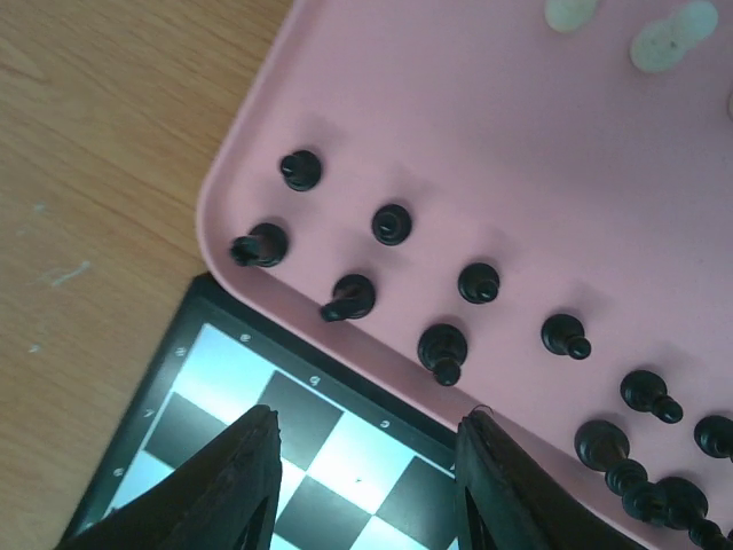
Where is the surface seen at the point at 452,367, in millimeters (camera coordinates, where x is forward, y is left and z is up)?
(147, -28, -30)

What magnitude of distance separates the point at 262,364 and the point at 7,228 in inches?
5.29

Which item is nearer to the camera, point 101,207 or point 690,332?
point 690,332

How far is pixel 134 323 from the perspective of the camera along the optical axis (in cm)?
19.7

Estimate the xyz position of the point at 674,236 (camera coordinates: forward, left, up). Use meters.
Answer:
(0.162, -0.112, 0.014)

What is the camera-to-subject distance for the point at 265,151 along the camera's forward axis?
175 mm

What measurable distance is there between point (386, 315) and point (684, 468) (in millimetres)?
130

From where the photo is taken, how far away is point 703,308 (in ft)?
0.54

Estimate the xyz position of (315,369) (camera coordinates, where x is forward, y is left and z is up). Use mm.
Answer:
(172, 20, -36)

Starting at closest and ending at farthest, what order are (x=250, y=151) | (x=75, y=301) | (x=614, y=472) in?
1. (x=614, y=472)
2. (x=250, y=151)
3. (x=75, y=301)

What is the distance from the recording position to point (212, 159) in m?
0.18

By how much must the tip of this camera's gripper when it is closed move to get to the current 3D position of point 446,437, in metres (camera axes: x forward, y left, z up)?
(0.075, -0.029, -0.028)

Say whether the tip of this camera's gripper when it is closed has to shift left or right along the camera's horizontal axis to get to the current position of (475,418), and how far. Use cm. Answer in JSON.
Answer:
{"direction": "right", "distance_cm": 2.0}

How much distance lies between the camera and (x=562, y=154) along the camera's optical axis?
16.3cm

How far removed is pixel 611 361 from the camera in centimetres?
17.1

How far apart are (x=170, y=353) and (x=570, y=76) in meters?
0.18

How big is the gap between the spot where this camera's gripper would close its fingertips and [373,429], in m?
0.08

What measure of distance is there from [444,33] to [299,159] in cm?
7.1

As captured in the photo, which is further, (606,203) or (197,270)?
(197,270)

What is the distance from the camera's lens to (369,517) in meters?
0.18

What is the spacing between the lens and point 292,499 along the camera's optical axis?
181 millimetres

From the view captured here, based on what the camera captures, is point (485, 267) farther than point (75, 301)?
No

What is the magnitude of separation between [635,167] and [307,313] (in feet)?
0.44

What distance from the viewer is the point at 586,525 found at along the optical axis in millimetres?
54

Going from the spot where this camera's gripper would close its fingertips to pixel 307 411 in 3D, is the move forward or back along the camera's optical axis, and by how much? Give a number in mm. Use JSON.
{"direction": "forward", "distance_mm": 79}

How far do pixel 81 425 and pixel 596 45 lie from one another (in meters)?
0.27

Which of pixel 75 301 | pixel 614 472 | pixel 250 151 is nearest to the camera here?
pixel 614 472
